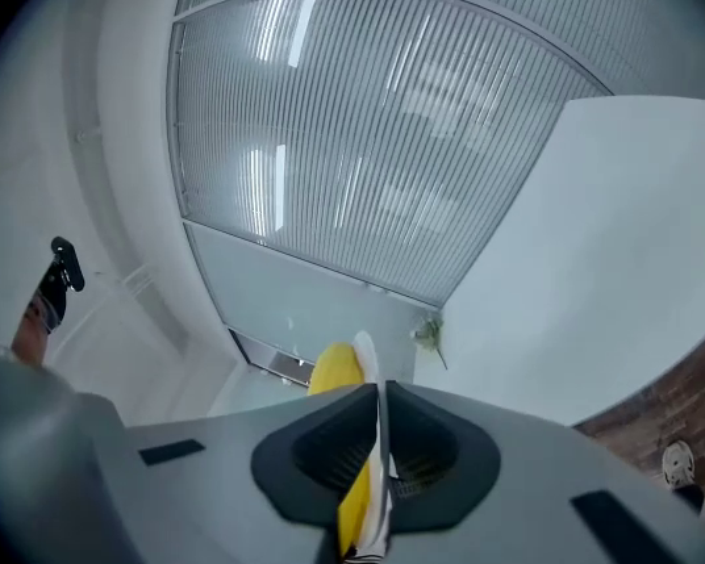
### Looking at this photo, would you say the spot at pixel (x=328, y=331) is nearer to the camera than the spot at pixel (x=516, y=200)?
no

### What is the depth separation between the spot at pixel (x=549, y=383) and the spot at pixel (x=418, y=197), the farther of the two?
Something like 16.9 inches.

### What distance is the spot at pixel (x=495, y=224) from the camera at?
24.0 inches or so.

